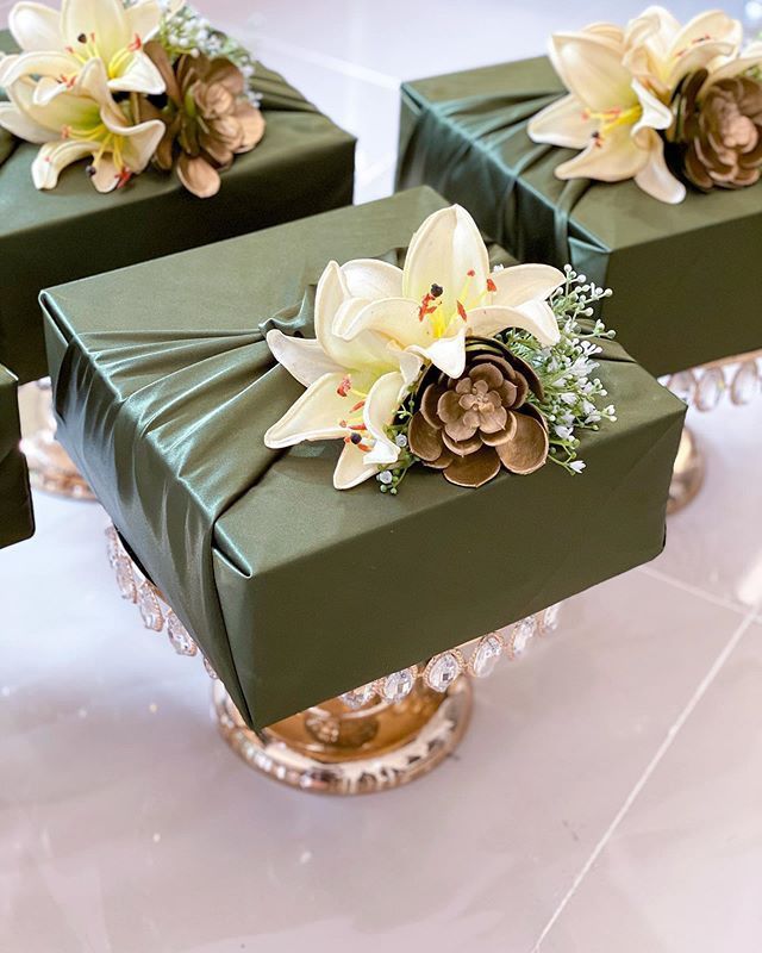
the white lily flower at (445,296) span across - 11 cm
the green satin wrapped box at (285,512) width across - 30 cm
estimated width of the floral arrangement on box at (445,362) - 16 cm
the baby's breath sprig at (568,367) grasp width - 5 cm
measured depth of the floral arrangement on box at (445,362) - 95 cm
the brown sola wood flower at (200,118) est. width - 7 cm
